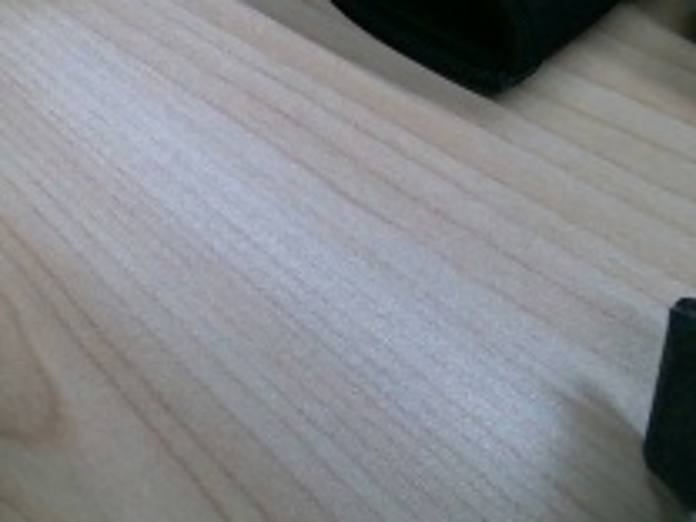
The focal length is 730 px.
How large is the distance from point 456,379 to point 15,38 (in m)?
0.094

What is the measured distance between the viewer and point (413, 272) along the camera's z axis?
0.364 ft

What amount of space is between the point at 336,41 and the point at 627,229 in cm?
5.7

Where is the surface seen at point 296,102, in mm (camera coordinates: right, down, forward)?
(-9, -27, 123)

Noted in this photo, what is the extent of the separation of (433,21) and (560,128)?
0.028 metres

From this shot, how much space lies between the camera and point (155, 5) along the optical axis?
13.0 centimetres

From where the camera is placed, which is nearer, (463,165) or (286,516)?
(286,516)

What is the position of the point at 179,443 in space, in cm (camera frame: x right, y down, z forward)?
(-2.2, 2.4, 9.4)

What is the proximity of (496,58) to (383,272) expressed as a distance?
4.2 cm

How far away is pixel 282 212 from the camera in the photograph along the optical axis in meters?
0.113

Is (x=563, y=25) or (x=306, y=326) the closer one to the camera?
(x=306, y=326)

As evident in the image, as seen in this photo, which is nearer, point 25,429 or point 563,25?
point 25,429

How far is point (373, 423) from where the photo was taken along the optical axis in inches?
3.91

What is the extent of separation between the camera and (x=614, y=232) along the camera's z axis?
12.0 centimetres

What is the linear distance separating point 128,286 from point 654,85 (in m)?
0.096

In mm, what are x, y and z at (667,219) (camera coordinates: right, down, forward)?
(49, -6, 122)

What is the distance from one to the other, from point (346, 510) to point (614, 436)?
0.124 feet

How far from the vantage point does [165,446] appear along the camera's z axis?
0.093m

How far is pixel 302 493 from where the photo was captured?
9.3cm

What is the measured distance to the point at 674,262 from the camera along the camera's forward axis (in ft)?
0.389

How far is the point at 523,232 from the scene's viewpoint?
0.117 m
